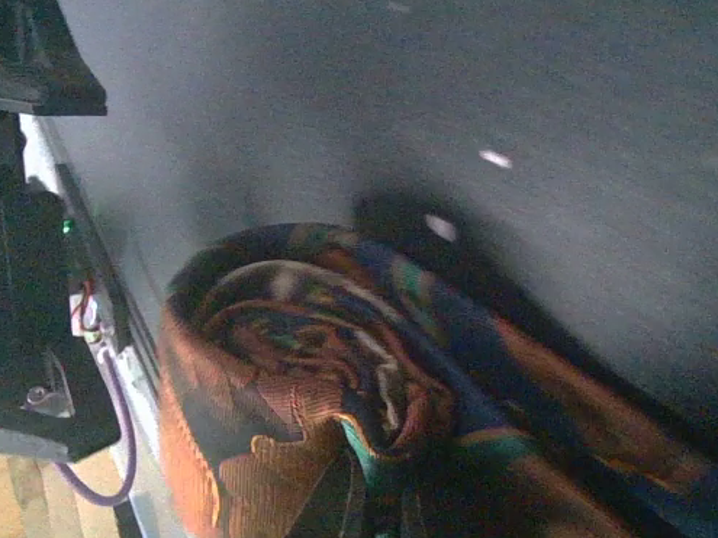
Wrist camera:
Question: Where along the depth axis is the spot at pixel x=419, y=409, counting from the camera?
1) 8.4 centimeters
2) 5.6 centimeters
Answer: 1

Question: Where along the depth axis is the spot at pixel x=569, y=286, counting from the camera?
1) 7.6 centimeters
2) 4.5 centimeters
Answer: 1

Question: Where along the depth axis is the spot at pixel x=64, y=322, counting from the camera?
1) 41.3 centimeters
2) 20.7 centimeters
3) 10.4 centimeters
Answer: 2

Question: Where along the depth axis is the spot at pixel x=240, y=2, counting from the camera?
1) 14.2 centimeters
2) 9.3 centimeters
Answer: 1

